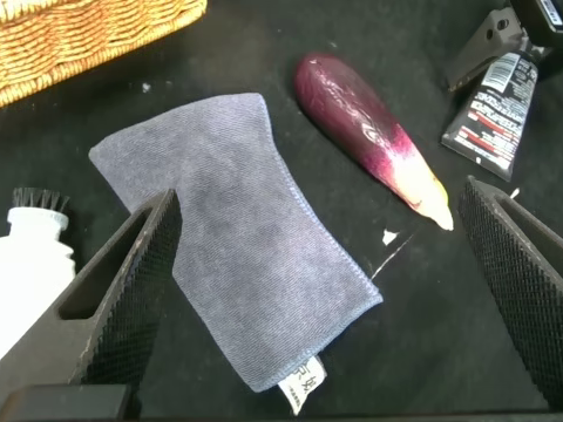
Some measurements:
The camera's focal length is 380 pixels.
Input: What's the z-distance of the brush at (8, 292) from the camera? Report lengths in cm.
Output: 17.7
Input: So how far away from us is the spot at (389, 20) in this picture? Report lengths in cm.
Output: 35.1
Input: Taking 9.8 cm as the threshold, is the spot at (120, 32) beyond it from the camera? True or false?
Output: true
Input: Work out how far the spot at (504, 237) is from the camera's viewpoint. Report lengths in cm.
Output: 9.6
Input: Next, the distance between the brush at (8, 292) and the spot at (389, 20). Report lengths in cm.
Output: 35.9
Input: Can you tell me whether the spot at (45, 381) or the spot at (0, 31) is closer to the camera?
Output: spot at (45, 381)
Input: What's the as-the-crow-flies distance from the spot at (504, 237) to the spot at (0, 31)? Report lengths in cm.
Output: 23.6
